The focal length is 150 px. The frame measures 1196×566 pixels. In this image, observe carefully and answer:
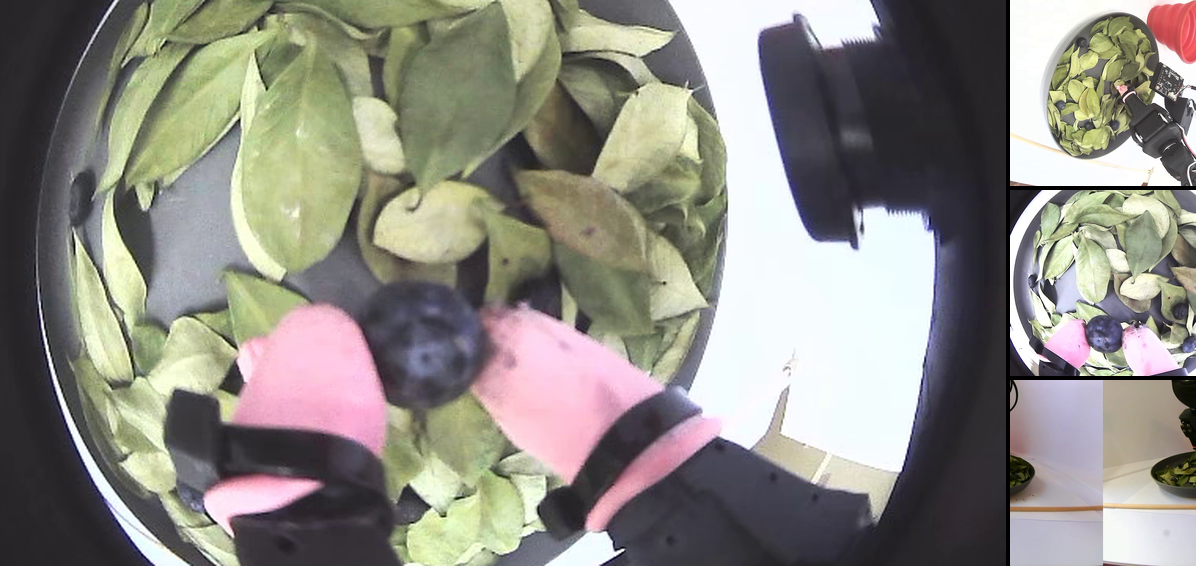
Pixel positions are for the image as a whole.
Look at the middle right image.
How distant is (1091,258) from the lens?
0.138m

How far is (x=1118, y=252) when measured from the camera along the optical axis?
144 mm

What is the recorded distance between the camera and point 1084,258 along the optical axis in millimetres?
140

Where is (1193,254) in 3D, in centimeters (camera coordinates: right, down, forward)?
(8.1, -2.6, 14.0)

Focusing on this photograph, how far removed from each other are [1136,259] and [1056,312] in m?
0.095

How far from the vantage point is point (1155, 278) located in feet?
0.455

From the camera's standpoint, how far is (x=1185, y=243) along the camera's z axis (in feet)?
0.460

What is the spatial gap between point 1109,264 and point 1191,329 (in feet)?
0.311

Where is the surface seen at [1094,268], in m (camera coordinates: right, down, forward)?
(-0.007, -0.013, 0.139)

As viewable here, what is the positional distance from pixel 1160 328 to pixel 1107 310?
0.052 metres

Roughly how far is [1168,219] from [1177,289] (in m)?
0.061

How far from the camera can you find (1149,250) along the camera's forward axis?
134mm

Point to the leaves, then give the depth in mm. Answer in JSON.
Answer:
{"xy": [1142, 244], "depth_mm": 135}

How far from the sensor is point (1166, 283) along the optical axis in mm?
136

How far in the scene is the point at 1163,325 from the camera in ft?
0.464
